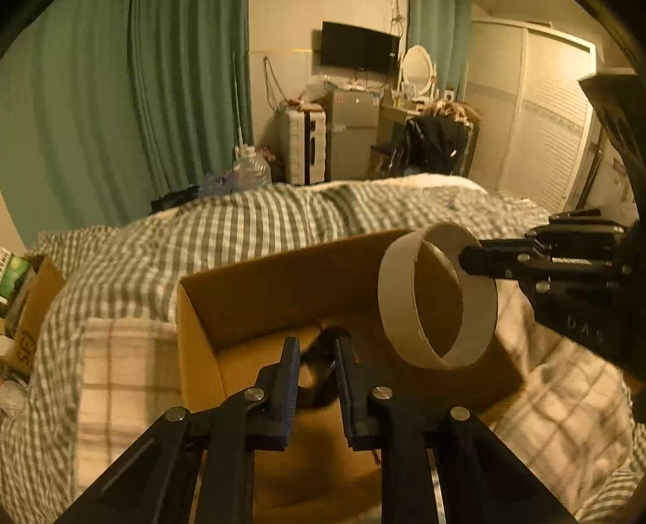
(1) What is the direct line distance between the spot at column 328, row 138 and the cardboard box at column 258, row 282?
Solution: approx 1834 millimeters
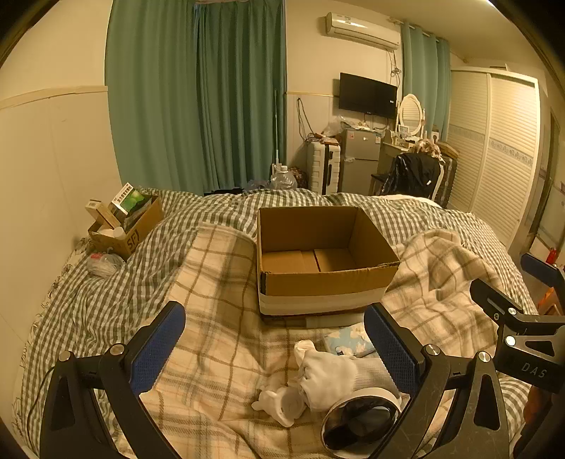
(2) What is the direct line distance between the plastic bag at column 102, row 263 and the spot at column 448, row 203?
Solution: approx 3292 millimeters
